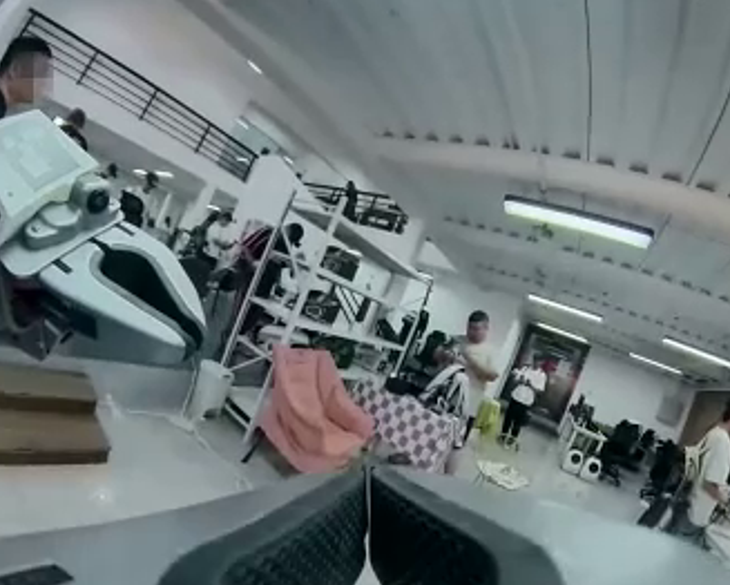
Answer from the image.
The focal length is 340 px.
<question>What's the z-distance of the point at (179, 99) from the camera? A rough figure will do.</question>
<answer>about 1010 centimeters</answer>
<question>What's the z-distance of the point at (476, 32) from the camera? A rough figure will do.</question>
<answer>about 256 centimeters</answer>
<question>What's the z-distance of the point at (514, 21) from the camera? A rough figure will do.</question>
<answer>about 225 centimeters</answer>
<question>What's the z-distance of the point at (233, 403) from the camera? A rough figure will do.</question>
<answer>about 426 centimeters</answer>
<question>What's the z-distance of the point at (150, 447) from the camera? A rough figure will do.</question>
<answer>about 291 centimeters</answer>
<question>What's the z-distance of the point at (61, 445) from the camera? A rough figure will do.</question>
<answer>about 212 centimeters</answer>
